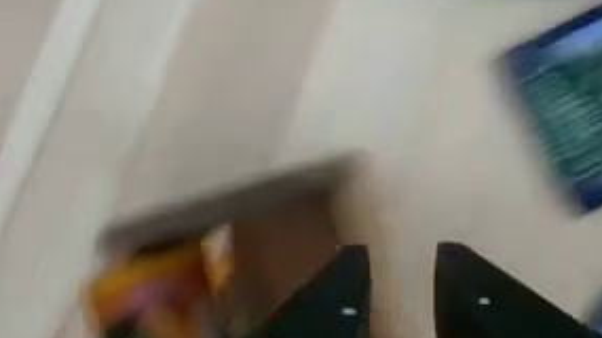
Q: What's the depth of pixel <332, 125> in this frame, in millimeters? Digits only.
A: 248
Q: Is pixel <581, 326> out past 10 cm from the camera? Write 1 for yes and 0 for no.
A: 0
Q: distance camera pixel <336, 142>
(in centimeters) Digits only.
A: 24.8
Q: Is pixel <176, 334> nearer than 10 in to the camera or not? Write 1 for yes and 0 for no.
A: 1
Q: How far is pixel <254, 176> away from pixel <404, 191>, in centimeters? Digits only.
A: 5.4
